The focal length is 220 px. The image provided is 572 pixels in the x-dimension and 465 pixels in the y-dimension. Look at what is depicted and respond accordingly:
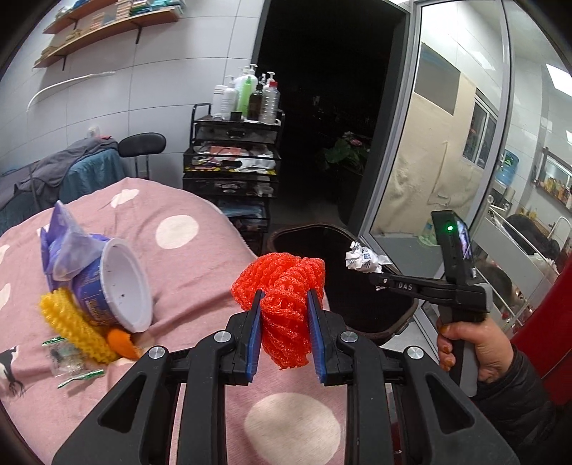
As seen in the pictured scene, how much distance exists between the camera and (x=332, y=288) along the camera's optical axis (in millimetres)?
565

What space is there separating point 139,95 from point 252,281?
143.4cm

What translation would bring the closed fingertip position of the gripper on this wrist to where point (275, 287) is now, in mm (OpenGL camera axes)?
(-6, 10, 15)

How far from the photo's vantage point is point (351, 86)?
2189 millimetres

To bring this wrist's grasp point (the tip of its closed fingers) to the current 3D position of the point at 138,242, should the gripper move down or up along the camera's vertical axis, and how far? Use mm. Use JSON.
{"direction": "up", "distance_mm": 31}

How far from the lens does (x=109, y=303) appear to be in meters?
0.127

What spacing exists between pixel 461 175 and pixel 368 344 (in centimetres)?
242.1

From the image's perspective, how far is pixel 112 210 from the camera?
0.971 feet

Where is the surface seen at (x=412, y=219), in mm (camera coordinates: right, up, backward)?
(1160, 189, -1792)

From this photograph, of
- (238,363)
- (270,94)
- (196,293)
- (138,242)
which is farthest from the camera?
(270,94)

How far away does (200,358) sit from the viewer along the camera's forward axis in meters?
0.063

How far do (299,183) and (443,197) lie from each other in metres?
1.801

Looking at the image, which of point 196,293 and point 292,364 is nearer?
point 292,364

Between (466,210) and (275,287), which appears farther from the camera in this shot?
(466,210)

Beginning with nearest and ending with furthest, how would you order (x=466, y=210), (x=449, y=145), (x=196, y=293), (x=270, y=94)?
(x=196, y=293)
(x=270, y=94)
(x=449, y=145)
(x=466, y=210)

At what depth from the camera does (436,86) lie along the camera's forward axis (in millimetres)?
1101

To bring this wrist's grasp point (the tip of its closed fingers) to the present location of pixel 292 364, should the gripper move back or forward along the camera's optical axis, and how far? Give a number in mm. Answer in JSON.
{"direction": "back", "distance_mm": 27}

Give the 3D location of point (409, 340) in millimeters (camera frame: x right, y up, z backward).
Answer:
(665, -545, -970)

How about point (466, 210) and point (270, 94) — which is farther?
point (466, 210)

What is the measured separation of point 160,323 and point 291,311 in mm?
151

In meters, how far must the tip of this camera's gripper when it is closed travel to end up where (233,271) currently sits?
0.112

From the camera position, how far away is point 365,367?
0.059m

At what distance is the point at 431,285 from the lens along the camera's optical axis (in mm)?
185

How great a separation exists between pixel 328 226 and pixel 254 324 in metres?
0.450

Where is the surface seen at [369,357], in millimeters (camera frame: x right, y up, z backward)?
(28, -40, -63)

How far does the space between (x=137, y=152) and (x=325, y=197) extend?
2.084 meters

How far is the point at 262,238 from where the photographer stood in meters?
0.864
